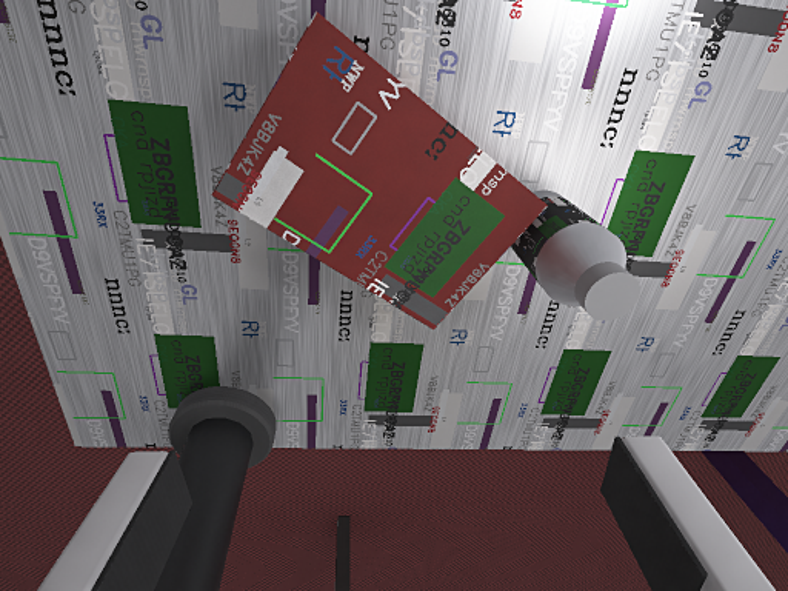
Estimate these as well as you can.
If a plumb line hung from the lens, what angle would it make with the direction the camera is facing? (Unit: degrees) 30 degrees
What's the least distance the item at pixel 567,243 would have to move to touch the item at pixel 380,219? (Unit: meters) 0.01 meters
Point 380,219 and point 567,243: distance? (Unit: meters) 0.11 meters
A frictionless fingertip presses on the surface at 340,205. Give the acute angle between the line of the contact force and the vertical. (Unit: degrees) 0 degrees
